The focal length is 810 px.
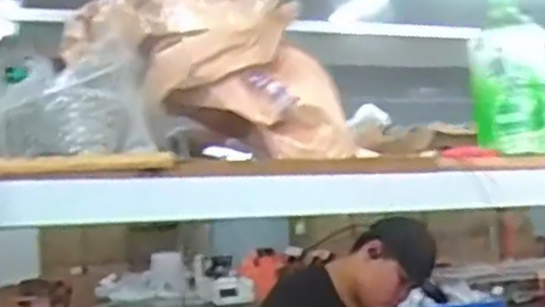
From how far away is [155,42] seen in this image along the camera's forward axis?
93.2 cm

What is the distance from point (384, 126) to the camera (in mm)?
1199

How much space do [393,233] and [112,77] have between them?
124.3 centimetres

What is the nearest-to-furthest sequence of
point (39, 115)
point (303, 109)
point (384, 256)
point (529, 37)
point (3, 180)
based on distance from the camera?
point (3, 180), point (39, 115), point (303, 109), point (529, 37), point (384, 256)

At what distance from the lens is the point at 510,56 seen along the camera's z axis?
0.96m

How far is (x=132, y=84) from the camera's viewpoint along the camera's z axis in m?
0.91

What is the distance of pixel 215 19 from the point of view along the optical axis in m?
0.94

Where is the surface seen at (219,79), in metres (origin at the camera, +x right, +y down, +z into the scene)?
(-0.059, -0.082, 0.897)

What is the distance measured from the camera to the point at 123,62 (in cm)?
89.2

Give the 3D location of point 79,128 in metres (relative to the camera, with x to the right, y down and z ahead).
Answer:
(-0.185, -0.024, 0.778)

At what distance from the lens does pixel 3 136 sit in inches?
30.35

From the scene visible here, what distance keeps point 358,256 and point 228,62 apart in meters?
1.20

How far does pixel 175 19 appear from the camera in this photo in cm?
90.4

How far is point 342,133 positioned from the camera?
0.92 m

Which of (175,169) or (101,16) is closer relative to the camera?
(175,169)

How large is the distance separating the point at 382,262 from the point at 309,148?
45.59 inches

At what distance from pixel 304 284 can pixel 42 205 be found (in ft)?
4.17

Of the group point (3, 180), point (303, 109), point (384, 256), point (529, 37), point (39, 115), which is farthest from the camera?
point (384, 256)

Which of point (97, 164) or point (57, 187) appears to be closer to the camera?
point (97, 164)

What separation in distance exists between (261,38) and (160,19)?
11.5 cm

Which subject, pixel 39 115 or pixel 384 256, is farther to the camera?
pixel 384 256

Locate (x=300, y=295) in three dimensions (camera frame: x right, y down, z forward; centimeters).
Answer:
(7.0, 35.1, 199.1)

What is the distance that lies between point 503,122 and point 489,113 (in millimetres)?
20
